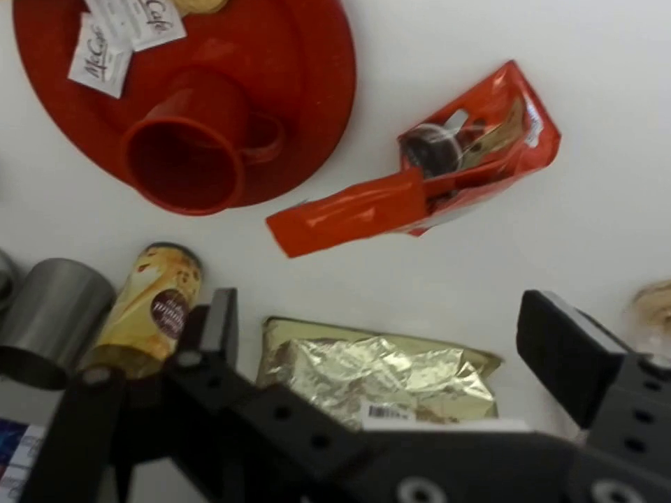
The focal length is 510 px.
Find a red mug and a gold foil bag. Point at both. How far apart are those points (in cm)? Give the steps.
Red mug: pixel (192, 147), depth ≈ 44.7 cm
Gold foil bag: pixel (354, 369), depth ≈ 58.6 cm
Offset in the image plane ≈ 27.7 cm
Depth offset = 58.6 − 44.7 = 13.9 cm
Distance = √(offset in the image plane² + depth offset²) = √(27.7² + 13.9²) = 31.0 cm
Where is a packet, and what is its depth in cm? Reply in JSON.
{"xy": [484, 142], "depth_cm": 36.4}
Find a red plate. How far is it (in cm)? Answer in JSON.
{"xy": [276, 42], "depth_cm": 38.3}
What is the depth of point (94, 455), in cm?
8.6
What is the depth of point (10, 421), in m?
0.606
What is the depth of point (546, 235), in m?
0.471
